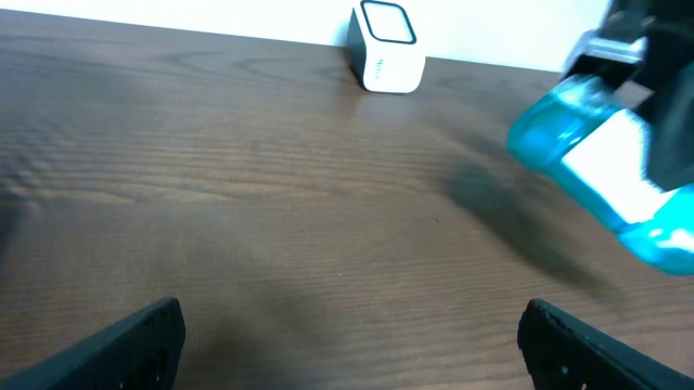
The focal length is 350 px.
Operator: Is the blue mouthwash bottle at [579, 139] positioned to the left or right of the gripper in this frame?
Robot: right
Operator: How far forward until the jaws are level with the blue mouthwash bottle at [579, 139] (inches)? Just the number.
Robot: 5.8
